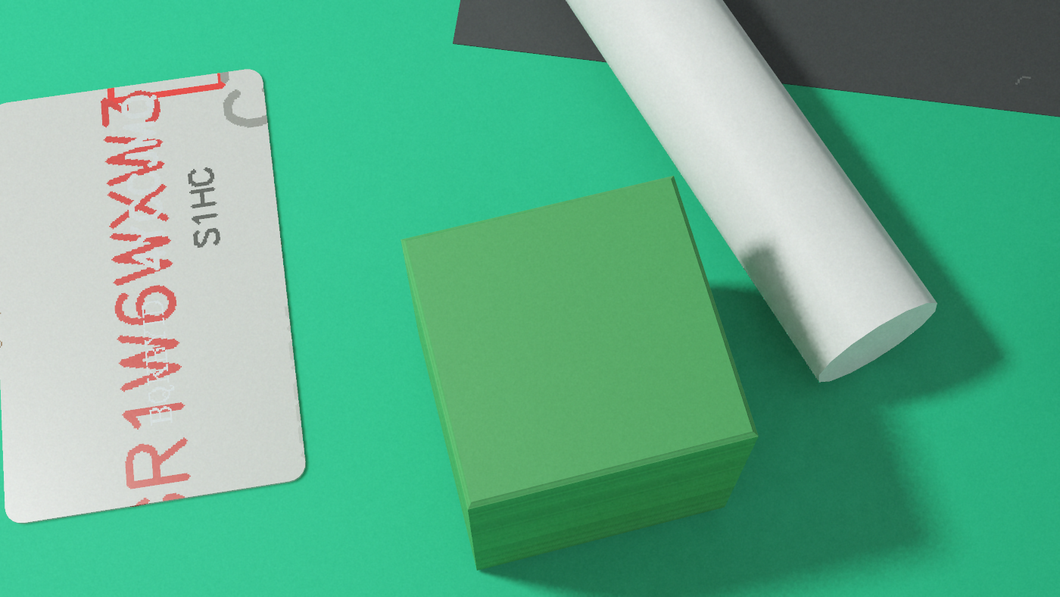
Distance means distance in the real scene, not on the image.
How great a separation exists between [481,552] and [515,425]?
0.035 m

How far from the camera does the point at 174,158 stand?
30.3 centimetres

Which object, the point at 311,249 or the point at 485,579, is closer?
the point at 485,579

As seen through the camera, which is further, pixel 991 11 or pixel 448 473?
pixel 991 11

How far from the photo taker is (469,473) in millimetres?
233

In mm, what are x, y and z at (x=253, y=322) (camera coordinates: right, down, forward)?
(-52, 4, 290)

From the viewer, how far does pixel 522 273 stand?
245 mm

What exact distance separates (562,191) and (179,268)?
0.246 ft

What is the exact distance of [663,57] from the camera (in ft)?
0.937

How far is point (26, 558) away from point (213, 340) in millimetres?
51

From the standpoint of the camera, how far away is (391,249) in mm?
297

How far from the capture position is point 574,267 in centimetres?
24.6

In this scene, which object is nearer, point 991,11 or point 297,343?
point 297,343

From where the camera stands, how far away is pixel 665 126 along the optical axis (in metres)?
0.288

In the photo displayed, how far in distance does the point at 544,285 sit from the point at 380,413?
55 millimetres

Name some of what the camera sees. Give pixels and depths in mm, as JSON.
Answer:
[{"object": "block", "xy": [578, 370], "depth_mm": 239}]

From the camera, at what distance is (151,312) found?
0.955 feet

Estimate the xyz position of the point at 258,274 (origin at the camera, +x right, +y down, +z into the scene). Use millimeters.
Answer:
(-52, -5, 294)
